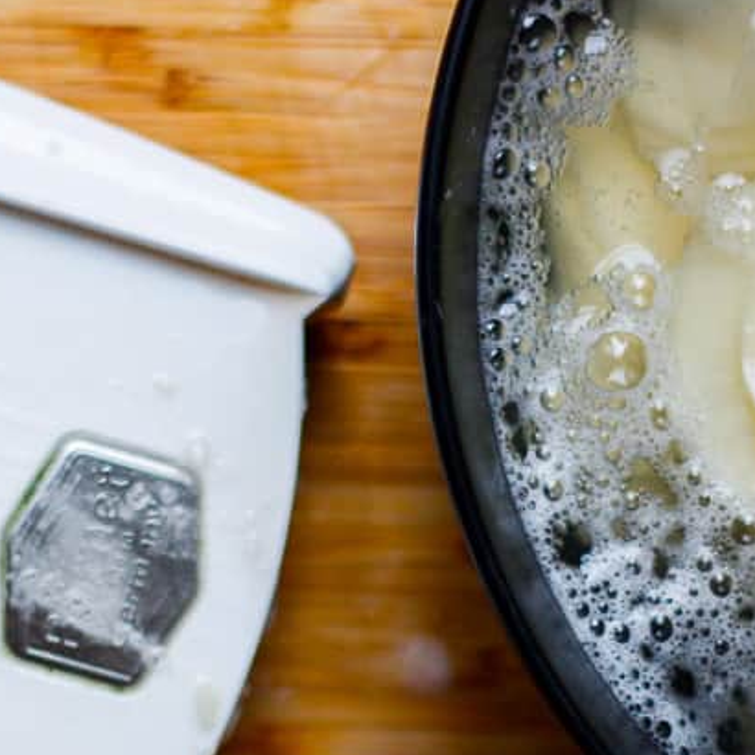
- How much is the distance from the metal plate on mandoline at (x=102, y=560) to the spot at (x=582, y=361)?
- approximately 8.4cm
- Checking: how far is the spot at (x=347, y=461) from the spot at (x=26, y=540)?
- approximately 6.6cm
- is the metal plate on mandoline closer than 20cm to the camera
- no
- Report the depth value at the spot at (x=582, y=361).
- approximately 47.2cm
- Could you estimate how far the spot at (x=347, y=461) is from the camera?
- approximately 52.5cm
